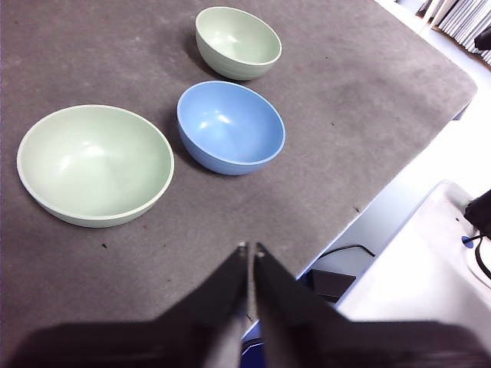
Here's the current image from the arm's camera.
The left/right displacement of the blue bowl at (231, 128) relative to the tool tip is 27 mm left.
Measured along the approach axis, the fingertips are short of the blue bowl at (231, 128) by 362 mm.
